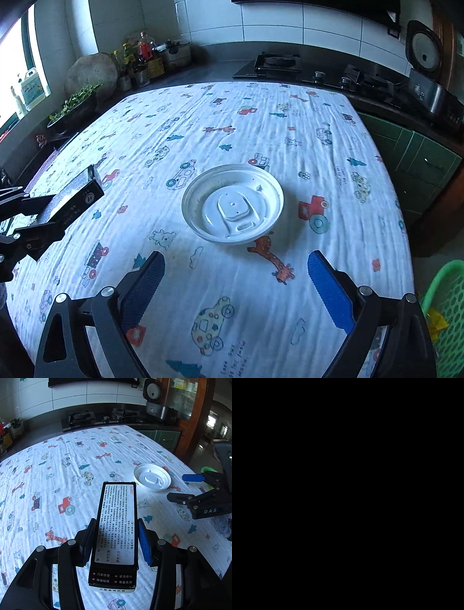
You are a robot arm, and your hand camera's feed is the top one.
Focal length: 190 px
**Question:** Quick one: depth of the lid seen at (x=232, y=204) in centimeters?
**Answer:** 18.0 cm

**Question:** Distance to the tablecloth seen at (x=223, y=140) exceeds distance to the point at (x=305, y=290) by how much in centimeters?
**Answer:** 14.8 cm

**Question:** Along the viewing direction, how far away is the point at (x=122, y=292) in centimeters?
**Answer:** 6.5 cm

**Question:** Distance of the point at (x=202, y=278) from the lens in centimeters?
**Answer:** 14.1 cm

